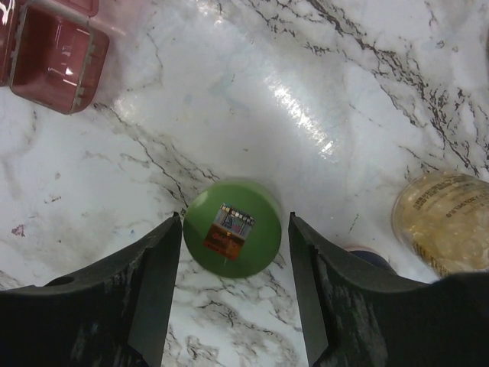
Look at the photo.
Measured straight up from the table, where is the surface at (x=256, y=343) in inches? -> 0.0 inches.
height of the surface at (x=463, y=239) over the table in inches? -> 1.7 inches.
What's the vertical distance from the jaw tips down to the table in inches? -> 0.8 inches.
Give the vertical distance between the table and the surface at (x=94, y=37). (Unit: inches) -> 0.8 inches.
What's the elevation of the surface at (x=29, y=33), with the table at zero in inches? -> 0.9 inches.
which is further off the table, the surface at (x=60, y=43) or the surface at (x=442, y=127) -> The surface at (x=60, y=43).
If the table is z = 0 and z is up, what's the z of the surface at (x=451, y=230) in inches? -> 1.5 inches.
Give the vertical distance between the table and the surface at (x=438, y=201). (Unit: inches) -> 1.0 inches.
